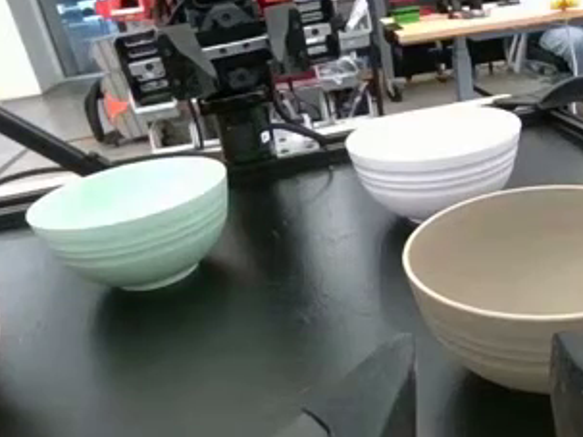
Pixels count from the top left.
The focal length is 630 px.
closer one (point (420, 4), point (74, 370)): Point (74, 370).
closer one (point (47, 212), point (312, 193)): Point (47, 212).
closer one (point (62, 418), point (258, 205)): Point (62, 418).
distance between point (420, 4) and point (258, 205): 2.533 metres.
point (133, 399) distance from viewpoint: 0.398 metres.
